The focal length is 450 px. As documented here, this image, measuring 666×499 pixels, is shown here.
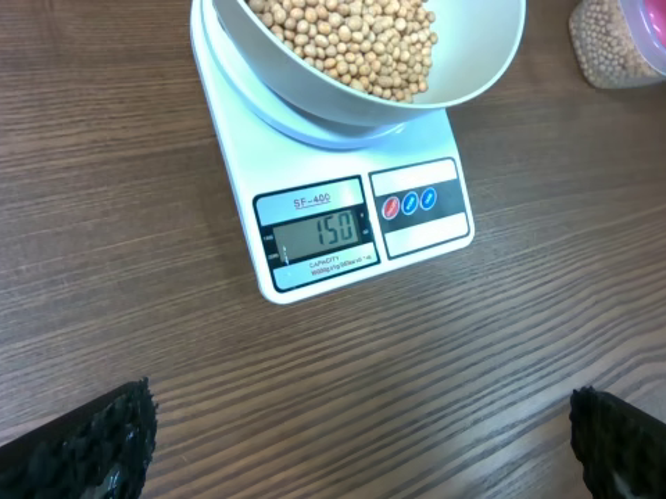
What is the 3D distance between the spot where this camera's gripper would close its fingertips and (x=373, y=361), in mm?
191

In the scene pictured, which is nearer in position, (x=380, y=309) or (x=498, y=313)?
(x=380, y=309)

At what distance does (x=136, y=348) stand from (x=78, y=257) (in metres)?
0.05

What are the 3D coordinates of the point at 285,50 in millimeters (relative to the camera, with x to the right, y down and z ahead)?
(-18, -77, 177)

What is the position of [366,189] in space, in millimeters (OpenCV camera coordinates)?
(21, -37, 273)

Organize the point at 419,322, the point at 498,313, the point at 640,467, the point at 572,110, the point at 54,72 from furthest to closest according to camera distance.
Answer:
1. the point at 572,110
2. the point at 498,313
3. the point at 419,322
4. the point at 54,72
5. the point at 640,467

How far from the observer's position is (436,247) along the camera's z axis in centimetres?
29.2

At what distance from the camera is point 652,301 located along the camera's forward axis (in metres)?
0.38

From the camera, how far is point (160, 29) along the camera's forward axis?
26.8 cm

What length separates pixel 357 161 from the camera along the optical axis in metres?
0.27

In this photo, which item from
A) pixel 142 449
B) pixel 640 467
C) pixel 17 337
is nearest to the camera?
pixel 640 467

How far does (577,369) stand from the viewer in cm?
33.7

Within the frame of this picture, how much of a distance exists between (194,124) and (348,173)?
0.303 feet

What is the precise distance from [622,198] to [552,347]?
0.16m

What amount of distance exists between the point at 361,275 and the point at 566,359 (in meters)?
0.19

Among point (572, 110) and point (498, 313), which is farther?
point (572, 110)

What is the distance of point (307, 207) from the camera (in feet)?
0.85

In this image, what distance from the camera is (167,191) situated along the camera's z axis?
0.26m

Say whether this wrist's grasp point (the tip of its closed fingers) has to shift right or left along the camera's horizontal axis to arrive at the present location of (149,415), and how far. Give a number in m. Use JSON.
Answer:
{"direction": "left", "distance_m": 0.047}

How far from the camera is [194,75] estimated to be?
270 mm

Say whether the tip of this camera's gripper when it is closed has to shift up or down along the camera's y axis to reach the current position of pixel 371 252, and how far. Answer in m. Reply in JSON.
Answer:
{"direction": "up", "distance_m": 0.032}

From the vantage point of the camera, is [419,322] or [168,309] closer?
[168,309]

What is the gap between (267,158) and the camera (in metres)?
0.25

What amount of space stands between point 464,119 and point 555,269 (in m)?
0.14

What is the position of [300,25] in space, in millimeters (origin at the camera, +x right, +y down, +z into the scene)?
(-16, -112, 226)

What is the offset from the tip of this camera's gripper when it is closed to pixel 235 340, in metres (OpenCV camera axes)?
(-0.061, 0.016, 0.160)

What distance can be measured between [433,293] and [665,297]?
0.831ft
